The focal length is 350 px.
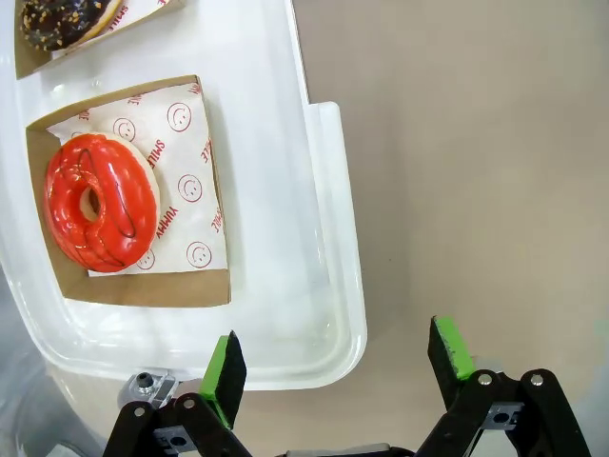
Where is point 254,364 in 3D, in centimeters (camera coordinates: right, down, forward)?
(-3.5, 9.4, 23.4)

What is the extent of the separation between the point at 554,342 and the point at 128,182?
1.137 feet

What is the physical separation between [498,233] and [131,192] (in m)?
0.235

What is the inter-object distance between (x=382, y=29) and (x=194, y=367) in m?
0.261

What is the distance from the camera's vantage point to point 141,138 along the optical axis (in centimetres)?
20.0

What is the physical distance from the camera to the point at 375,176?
20.5 centimetres

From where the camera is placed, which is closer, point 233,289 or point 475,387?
point 475,387

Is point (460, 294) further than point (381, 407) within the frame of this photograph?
No

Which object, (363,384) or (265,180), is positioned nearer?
(265,180)

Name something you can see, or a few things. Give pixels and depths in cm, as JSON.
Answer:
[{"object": "red donut", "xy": [101, 203], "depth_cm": 18.2}]

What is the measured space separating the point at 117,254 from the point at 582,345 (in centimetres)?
38.8

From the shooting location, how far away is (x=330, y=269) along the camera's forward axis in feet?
0.657

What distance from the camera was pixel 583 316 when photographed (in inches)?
8.85

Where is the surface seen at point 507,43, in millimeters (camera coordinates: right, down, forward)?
(131, -122, 171)

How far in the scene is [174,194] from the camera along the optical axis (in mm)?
209

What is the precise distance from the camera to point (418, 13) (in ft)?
0.564

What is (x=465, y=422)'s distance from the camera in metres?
0.074

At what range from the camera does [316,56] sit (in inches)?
7.29
